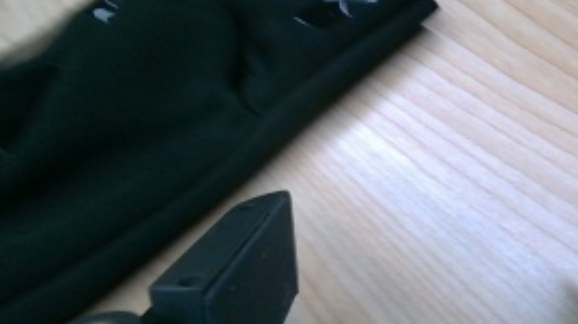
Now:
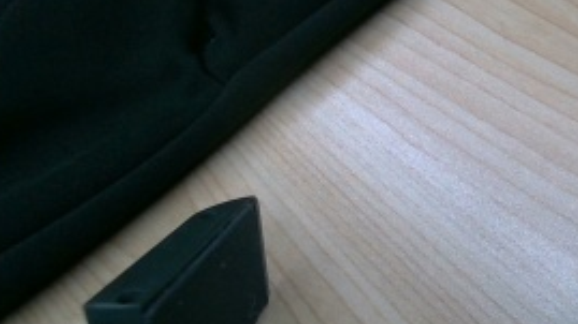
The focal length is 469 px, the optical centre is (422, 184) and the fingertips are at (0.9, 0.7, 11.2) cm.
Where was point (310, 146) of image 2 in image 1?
[336, 175]
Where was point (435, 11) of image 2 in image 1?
[449, 52]
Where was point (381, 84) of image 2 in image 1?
[400, 119]
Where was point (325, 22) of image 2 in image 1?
[351, 62]
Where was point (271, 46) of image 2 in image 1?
[303, 83]
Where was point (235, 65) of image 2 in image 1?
[271, 100]
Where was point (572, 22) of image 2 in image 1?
[572, 65]
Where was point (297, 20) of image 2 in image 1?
[326, 60]
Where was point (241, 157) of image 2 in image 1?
[274, 183]
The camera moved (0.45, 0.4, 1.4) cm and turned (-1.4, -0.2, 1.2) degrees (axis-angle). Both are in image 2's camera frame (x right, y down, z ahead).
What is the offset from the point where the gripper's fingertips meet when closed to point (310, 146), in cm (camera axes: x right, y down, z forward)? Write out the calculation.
In image 1: (336, 175)
Lens distortion: small
Without the rotation = (336, 175) rotated by (1.4, 0.2, -1.2) degrees = (337, 165)
Disparity in x = 337 − 310 = 27 px
Pixels from centre = 337 − 422 = -85 px
Depth = (focal length × move right − pixels from centre × move ahead) ÷ disparity = (469 × 0.45 − (-85) × 1.4) ÷ 27 = (211.05 − (-119)) ÷ 27 = 330.05 ÷ 27 = 12.2 cm
Right of the camera = (x − centre x) × depth ÷ focal length = (310 − 422) × 12.2 ÷ 469 = -2.9 cm
Down from the camera = (y − centre y) × depth ÷ focal length = (146 − 184) × 12.2 ÷ 469 = -1.0 cm
From the fingertips = (right, down, depth) − fingertips = (-2.9, -1.0, 12.2) − (0.9, 0.7, 11.2) = (-3.8, -1.7, 1.0) cm
Would closing now pinch that exact spot? maybe
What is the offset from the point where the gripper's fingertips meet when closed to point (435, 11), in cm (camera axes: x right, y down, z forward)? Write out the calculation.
In image 1: (449, 52)
Lens distortion: small
Without the rotation = (449, 52) rotated by (1.4, 0.2, -1.2) degrees = (448, 39)
Disparity in y = 39 − 11 = 28 px
Pixels from centre = 39 − 184 = -145 px
Depth = (focal length × move down − pixels from centre × move ahead) ÷ disparity = (469 × 0.4 − (-145) × 1.4) ÷ 28 = (187.6 − (-203)) ÷ 28 = 390.6 ÷ 28 = 14.0 cm
Right of the camera = (x − centre x) × depth ÷ focal length = (435 − 422) × 14.0 ÷ 469 = 0.4 cm
Down from the camera = (y − centre y) × depth ÷ focal length = (11 − 184) × 14.0 ÷ 469 = -5.2 cm
From the fingertips = (right, down, depth) − fingertips = (0.4, -5.2, 14.0) − (0.9, 0.7, 11.2) = (-0.5, -5.9, 2.8) cm
Would closing now pinch that exact spot? no
